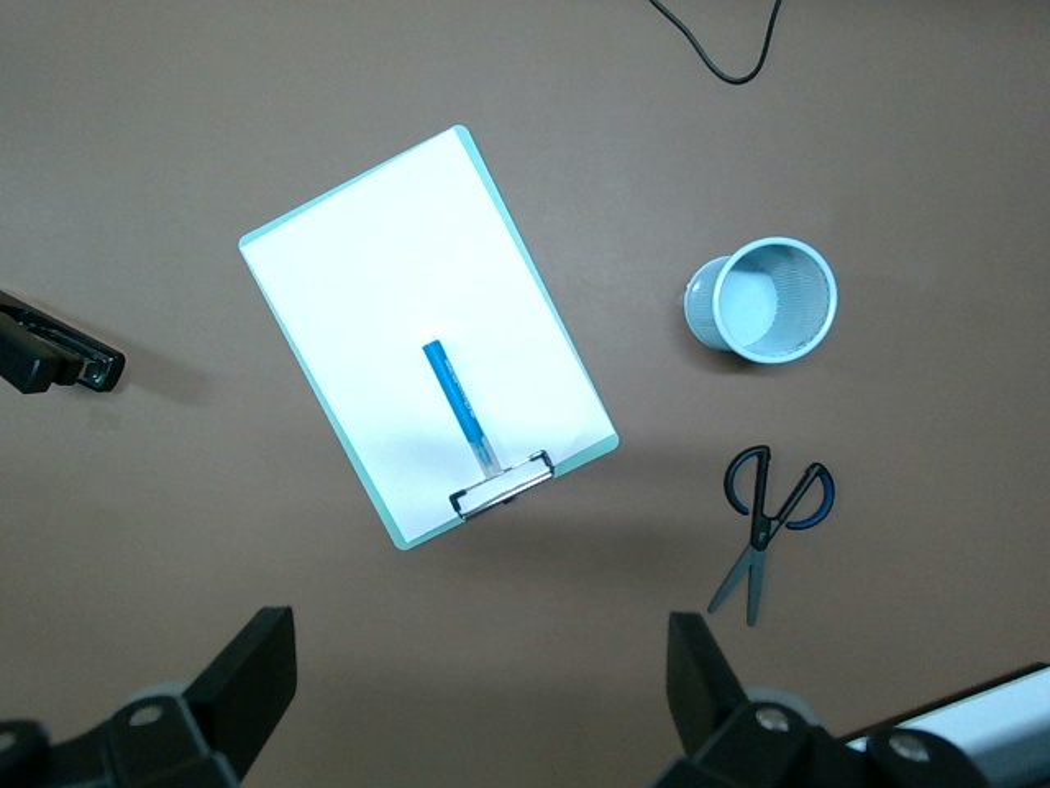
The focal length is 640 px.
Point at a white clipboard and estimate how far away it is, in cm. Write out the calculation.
Position in the image: (378, 279)
Endpoints: (349, 182), (507, 497)
Apparent size = sqrt((507 - 349)^2 + (497 - 182)^2) = 352 px
Physical size: about 30.5 cm
Distance from the camera = focal length * physical size / apparent size = 640 * 30.5 / 352 = 55.5 cm
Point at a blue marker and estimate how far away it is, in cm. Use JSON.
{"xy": [458, 399], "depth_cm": 54.3}
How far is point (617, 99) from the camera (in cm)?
53.5
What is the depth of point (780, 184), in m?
0.540
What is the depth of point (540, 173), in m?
0.542
